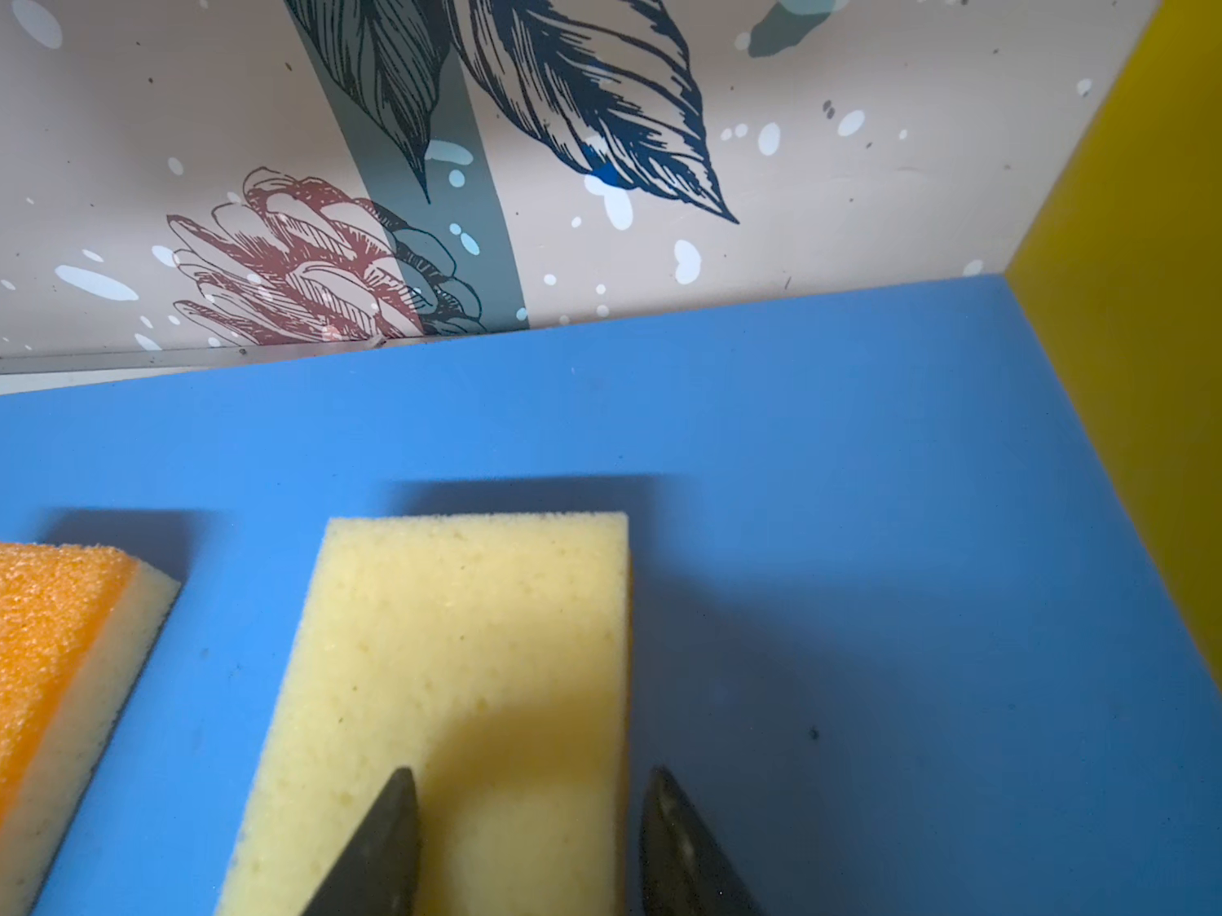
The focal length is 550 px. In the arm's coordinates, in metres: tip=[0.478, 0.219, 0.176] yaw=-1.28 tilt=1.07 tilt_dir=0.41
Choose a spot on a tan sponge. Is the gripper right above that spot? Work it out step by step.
Tan sponge: at (461, 645)
Going straight down, the gripper lands at: (524, 794)
Offset right in the picture ≈ -0.011 m
Offset up in the picture ≈ 0.024 m
Picture right, in the arm's axes = (cos(yaw), sin(yaw)) = (cos(-1.28), sin(-1.28)) = (0.287, -0.958)
Picture up, in the arm's axes = (-sin(yaw), cos(yaw)) = (0.958, 0.287)
Move = offset right * picture right + offset up * picture up = -0.011 * (0.287, -0.958) + 0.024 * (0.958, 0.287) = (0.020, 0.017) m
New position = tip + move = (0.478, 0.219) + (0.020, 0.017) = (0.498, 0.236) m
Distance to move = sqrt(0.020^2 + 0.017^2) = 0.026 m
Lined up (within 0.02 m)? 0.026 >= 0.02, so no
